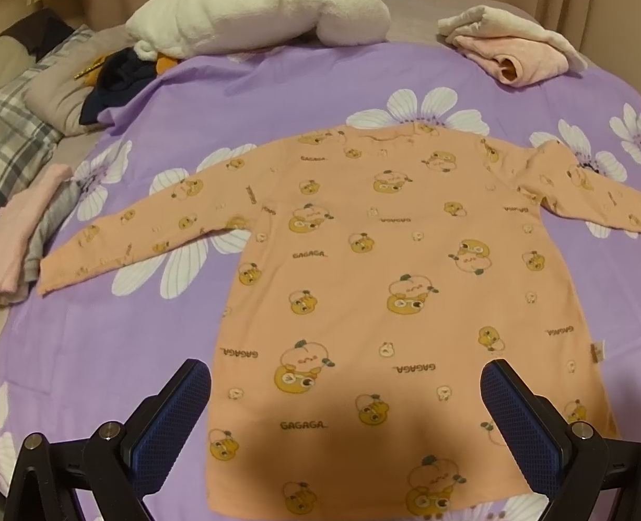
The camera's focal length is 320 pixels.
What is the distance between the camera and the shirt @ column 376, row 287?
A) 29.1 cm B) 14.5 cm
A

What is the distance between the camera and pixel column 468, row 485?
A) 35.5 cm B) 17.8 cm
B

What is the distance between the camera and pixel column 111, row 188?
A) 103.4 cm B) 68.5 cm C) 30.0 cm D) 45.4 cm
D

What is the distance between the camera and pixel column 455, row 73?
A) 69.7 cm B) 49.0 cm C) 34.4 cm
B

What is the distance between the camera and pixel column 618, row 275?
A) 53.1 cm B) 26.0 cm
B

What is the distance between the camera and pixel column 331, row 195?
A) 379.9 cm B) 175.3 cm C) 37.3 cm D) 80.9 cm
C

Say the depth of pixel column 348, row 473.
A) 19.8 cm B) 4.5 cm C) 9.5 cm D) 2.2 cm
A

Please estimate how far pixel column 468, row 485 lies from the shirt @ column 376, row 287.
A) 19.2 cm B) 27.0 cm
A

